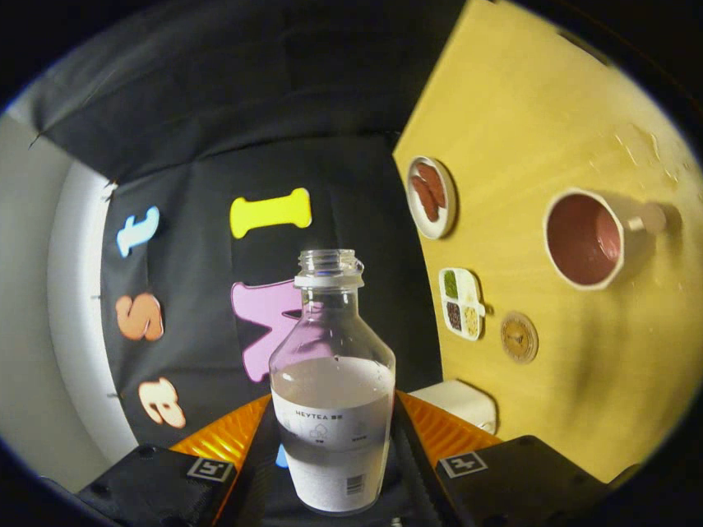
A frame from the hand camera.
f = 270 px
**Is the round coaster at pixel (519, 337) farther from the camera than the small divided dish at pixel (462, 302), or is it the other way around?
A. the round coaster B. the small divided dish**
B

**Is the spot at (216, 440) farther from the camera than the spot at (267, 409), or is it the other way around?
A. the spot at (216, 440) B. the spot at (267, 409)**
B

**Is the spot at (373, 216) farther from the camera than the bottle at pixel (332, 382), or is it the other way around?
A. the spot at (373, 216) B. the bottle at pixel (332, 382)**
A

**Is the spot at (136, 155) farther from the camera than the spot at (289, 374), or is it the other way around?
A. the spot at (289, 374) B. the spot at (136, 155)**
B

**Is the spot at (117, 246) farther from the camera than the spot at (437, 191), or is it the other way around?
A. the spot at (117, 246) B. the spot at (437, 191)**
A

